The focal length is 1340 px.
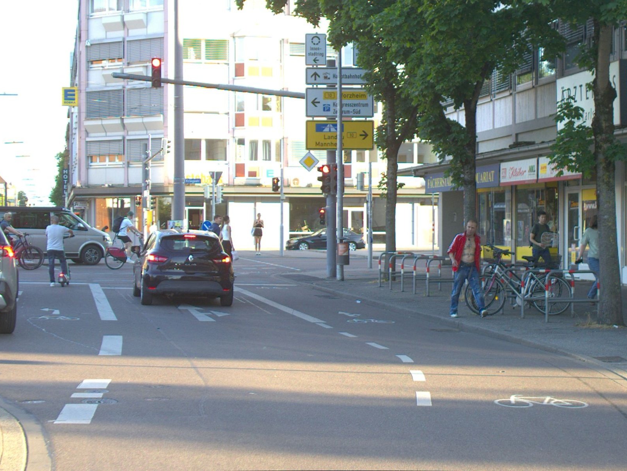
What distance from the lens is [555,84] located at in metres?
34.5

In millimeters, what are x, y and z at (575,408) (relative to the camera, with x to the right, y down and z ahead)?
(2134, 1396, 10918)

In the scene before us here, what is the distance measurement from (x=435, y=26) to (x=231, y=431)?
422 inches

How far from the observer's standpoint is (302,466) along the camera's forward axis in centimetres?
806

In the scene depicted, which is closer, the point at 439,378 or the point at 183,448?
the point at 183,448

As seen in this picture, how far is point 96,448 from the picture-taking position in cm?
860

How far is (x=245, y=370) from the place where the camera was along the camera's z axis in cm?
1374

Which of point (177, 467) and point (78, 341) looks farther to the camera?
point (78, 341)

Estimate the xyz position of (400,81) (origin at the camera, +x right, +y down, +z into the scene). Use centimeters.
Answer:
(213, -375, 3293)

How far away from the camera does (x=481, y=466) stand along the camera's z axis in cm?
819

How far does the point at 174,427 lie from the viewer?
375 inches

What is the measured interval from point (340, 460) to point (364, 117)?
98.8 feet

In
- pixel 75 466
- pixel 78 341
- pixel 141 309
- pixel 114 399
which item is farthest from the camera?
pixel 141 309

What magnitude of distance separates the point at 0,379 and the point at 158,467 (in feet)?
15.8

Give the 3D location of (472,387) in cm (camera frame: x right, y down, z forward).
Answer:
(149, 141, 1254)

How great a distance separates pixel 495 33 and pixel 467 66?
4.08ft

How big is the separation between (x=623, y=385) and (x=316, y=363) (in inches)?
138

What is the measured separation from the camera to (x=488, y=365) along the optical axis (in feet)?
47.8

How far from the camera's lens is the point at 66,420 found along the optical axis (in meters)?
9.78

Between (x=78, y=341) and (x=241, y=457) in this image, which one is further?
(x=78, y=341)

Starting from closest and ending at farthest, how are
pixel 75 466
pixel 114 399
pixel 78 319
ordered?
pixel 75 466 < pixel 114 399 < pixel 78 319

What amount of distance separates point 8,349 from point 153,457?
25.8 feet

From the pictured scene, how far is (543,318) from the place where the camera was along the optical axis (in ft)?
71.6
